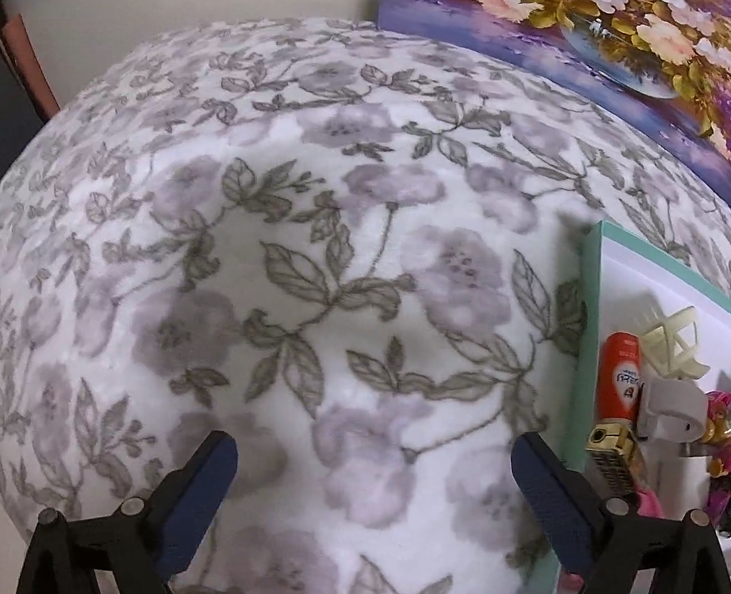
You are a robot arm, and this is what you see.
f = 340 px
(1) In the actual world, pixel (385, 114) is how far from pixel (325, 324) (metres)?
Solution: Straight-line distance, pixel (385, 114) to pixel (325, 324): 0.19 m.
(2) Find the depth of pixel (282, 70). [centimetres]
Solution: Pixel (282, 70) lies at roughly 31 cm from the camera.
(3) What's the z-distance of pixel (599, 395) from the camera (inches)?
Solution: The estimated depth of pixel (599, 395) from the camera is 6 in.
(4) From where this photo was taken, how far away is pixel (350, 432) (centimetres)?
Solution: Measured from the camera, pixel (350, 432) is 16 cm away.
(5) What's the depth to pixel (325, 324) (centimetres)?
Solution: The camera sees pixel (325, 324) at a depth of 18 cm.
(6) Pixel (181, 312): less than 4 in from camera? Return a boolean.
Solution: False
